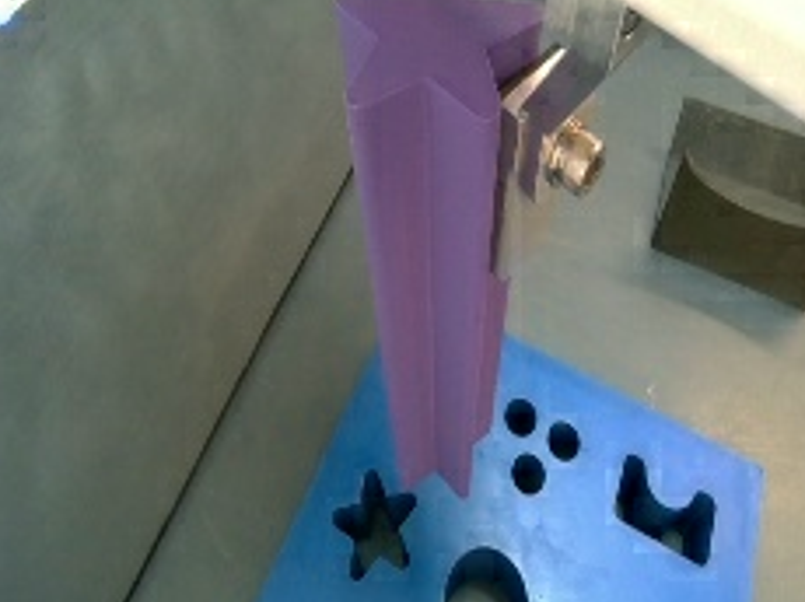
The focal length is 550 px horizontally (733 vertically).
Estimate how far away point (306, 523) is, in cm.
30.0
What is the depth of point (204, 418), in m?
0.367
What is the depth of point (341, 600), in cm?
28.2
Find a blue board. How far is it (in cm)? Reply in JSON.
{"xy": [621, 540], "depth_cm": 29.2}
